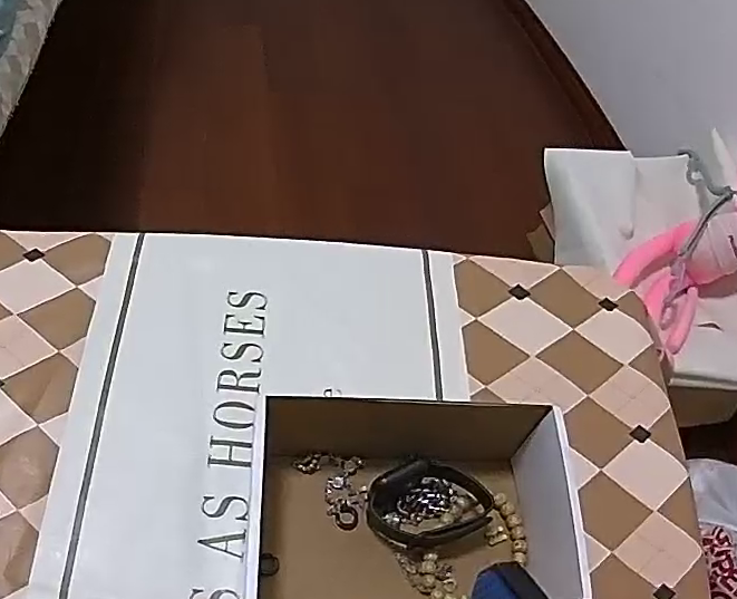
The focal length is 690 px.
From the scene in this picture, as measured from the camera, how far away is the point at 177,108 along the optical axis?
4.481ft

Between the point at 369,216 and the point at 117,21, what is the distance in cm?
90.7

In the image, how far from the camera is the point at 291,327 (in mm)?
489

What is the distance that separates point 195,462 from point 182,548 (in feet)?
0.190

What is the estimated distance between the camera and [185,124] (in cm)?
133.6

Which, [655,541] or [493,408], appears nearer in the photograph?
[493,408]

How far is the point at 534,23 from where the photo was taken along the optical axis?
176.1 centimetres

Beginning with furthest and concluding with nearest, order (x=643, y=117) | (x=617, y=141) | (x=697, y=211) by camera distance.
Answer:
(x=617, y=141) > (x=643, y=117) > (x=697, y=211)

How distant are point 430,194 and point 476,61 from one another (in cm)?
57.0

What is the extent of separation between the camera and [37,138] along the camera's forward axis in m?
1.250

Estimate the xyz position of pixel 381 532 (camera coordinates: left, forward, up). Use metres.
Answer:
(-0.012, 0.393, -0.137)

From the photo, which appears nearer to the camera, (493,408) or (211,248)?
(493,408)

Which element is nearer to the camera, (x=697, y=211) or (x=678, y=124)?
(x=697, y=211)

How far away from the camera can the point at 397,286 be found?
531 mm

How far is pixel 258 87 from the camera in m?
1.453

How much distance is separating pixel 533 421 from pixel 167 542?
23.4 centimetres

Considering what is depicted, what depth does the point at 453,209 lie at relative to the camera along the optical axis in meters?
1.298

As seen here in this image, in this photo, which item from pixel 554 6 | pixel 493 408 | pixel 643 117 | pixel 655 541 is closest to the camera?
pixel 493 408

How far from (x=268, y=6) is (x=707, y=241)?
4.219 feet

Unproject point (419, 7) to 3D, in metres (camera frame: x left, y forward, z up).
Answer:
(-0.182, 1.836, 0.827)

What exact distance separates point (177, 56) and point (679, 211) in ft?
3.710

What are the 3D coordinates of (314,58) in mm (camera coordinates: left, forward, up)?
(105, 1564, 573)

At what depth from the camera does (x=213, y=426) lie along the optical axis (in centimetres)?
42.8
